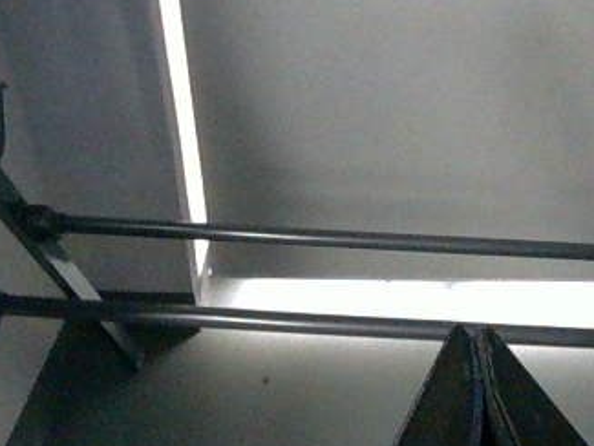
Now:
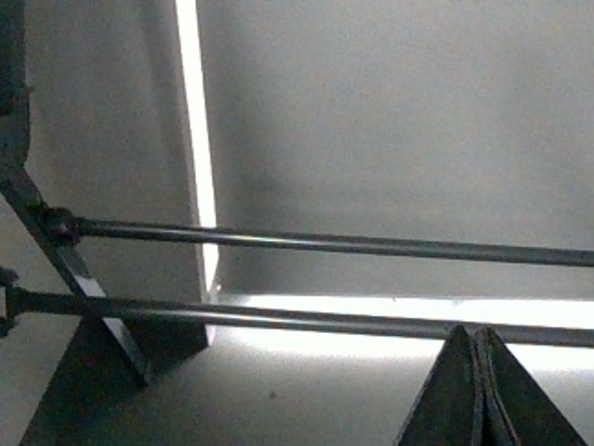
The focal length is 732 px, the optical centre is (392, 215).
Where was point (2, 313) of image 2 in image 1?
out of view
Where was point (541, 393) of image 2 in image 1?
on the gripper
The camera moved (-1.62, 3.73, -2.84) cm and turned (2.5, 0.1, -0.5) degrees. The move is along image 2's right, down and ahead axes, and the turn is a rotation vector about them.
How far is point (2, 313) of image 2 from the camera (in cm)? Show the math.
Same point in image 1: out of view, so can't triangulate
Depth ~ 90.0 cm
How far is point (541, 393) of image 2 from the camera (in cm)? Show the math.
Same point in image 1: it moves with the camera, so can't triangulate
Depth ~ 8.5 cm
